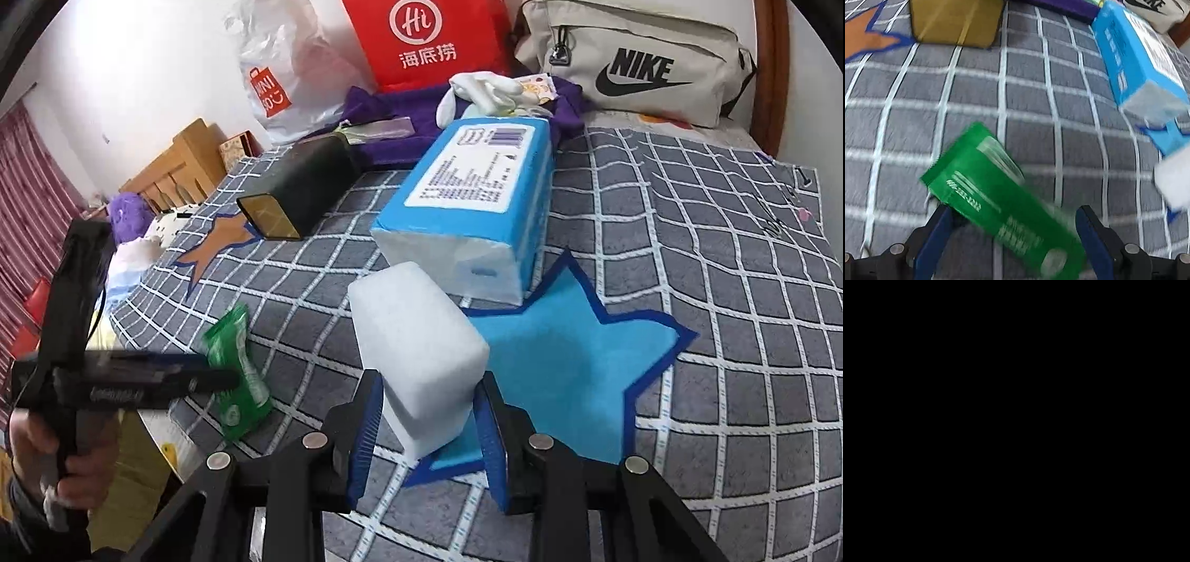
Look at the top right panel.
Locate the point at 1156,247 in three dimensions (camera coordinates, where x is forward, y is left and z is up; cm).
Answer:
(14.0, -13.4, -9.9)

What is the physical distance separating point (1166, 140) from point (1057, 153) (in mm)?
162

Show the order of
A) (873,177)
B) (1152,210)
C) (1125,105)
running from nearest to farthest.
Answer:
(873,177), (1152,210), (1125,105)

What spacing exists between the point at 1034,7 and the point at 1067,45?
83 mm

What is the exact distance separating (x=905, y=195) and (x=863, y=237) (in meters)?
0.042

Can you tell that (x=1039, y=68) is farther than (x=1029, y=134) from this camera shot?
Yes

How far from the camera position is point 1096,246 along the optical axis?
0.078 m

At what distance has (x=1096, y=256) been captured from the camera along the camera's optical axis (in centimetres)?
7.5

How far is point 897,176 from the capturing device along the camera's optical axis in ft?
0.365

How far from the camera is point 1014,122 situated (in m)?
0.149

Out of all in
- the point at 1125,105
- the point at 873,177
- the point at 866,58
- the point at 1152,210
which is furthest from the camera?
the point at 1125,105

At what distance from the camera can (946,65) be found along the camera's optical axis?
0.512 ft

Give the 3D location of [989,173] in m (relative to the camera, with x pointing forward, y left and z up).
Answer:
(0.117, 0.017, -0.020)

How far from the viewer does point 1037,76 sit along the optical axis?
0.177 m

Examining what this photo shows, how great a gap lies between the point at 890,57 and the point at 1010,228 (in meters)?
0.170

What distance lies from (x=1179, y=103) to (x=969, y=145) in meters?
0.212

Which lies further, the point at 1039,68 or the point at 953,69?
the point at 1039,68

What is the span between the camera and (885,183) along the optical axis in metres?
0.107

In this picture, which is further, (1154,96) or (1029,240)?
(1154,96)

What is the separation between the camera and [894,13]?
0.558 ft

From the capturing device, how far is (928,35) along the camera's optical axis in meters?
0.157

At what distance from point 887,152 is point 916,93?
5.0 cm

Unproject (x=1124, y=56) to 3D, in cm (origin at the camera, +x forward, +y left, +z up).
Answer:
(18.0, -11.2, 9.0)
